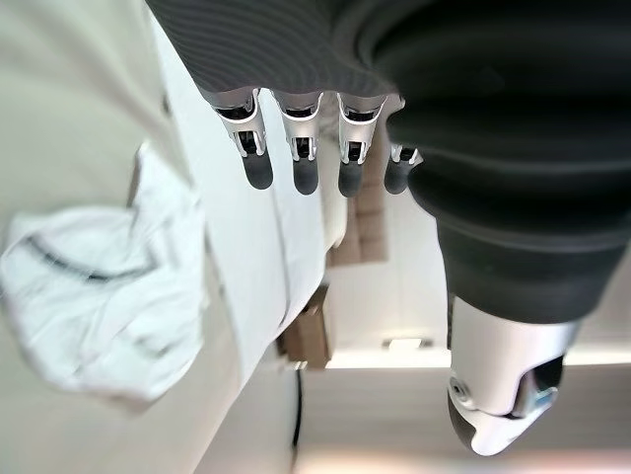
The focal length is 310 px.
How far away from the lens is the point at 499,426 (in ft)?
0.298

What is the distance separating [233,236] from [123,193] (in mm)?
288

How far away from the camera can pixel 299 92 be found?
0.088 m

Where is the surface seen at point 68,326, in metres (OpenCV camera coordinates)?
(-0.258, 0.070, 0.307)

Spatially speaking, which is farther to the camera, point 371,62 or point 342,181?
point 342,181

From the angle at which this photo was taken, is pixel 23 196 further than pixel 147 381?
No

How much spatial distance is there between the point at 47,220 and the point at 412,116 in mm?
364

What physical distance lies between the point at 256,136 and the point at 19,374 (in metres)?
0.318

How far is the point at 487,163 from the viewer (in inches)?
2.14

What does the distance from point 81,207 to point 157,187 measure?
11.6 centimetres

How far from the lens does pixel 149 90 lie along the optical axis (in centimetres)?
43.9

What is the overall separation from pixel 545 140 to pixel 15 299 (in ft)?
1.256

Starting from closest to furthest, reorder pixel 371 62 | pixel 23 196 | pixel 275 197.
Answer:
pixel 371 62
pixel 23 196
pixel 275 197

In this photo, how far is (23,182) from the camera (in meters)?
0.274

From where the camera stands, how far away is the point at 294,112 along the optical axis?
130mm

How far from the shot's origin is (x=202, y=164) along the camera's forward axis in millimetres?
560

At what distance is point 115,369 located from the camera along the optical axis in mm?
351

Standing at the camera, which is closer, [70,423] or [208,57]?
[208,57]

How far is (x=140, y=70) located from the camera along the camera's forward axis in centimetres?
42.3

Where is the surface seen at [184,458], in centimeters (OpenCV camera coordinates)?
(-22.5, 32.1, 48.9)

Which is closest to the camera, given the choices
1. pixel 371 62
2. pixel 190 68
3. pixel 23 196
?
pixel 371 62

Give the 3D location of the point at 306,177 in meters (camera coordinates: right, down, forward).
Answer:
(-0.011, -0.043, 0.168)

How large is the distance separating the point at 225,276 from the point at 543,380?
598 millimetres
